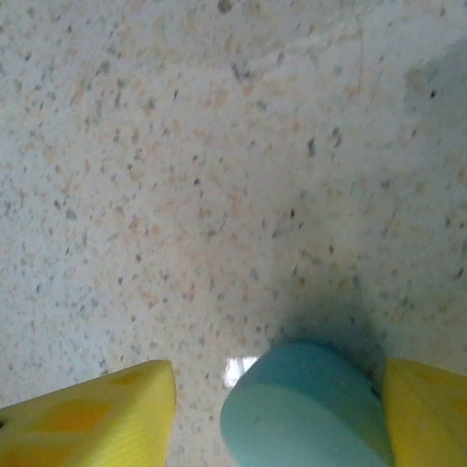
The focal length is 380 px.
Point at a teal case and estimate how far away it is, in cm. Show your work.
Position in the image: (305, 413)
Edges: (225, 402), (380, 402)
Apparent size = 380 - 225 = 155 px
Physical size ≈ 3.9 cm
Depth = focal length × physical size / apparent size = 380 × 3.9 / 155 = 9.6 cm
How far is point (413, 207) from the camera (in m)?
0.087
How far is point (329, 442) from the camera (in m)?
0.085
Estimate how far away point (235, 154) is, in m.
0.101
